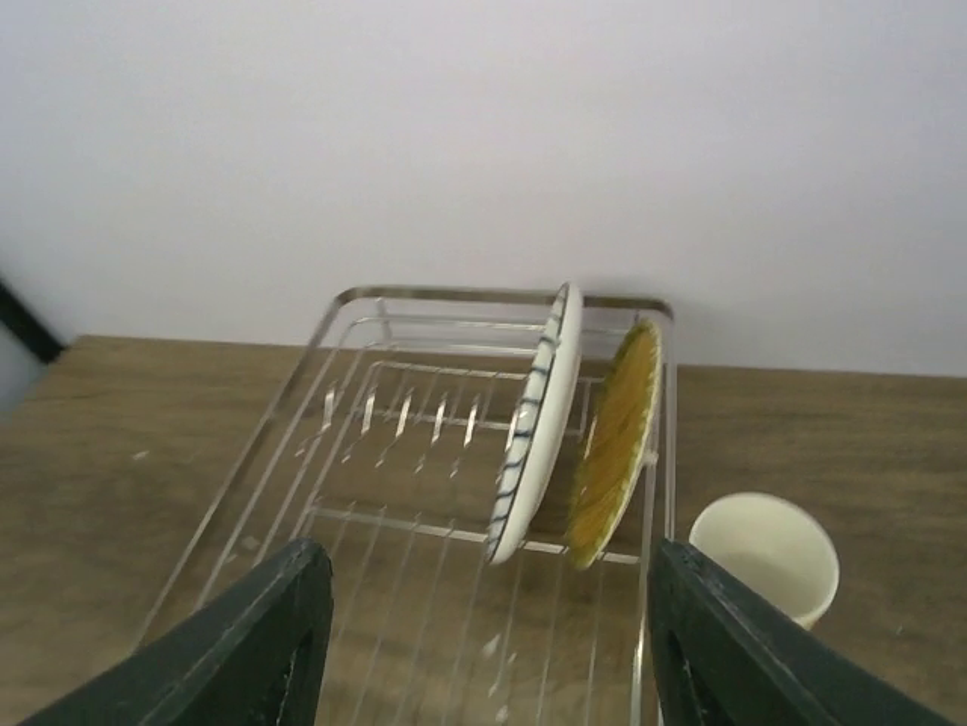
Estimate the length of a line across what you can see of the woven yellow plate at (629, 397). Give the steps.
Real span: about 16.4 cm
Edge pixels: (581, 568), (652, 322)
Span in the image = sqrt((652 - 581)^2 + (568 - 322)^2) = 256 px
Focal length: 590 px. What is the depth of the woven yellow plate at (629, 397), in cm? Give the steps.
Distance = focal length * real span / span in the image = 590 * 16.4 / 256 = 37.8 cm
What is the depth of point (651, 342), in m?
0.372
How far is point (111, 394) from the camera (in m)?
0.671
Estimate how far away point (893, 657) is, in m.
0.385
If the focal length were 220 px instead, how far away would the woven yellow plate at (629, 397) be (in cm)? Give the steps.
Distance = focal length * real span / span in the image = 220 * 16.4 / 256 = 14.1 cm
